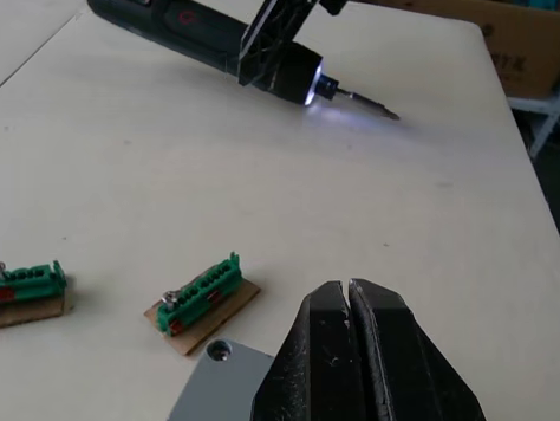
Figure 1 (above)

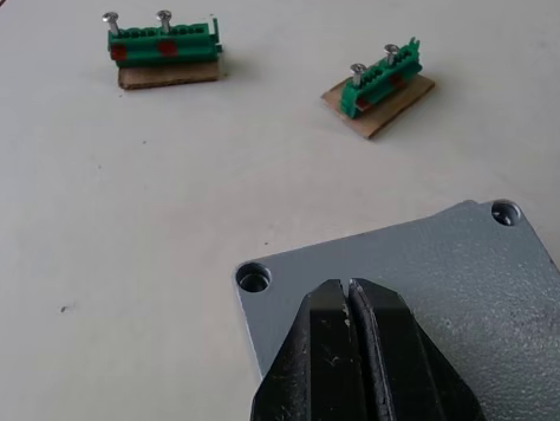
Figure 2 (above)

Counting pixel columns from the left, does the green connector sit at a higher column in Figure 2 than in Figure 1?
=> yes
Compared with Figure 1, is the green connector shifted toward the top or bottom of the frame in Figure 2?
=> top
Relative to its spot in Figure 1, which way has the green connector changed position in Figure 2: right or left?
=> right
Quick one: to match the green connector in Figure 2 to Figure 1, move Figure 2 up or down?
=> down
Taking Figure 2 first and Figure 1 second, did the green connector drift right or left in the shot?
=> left
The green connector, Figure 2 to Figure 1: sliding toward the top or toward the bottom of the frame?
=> toward the bottom
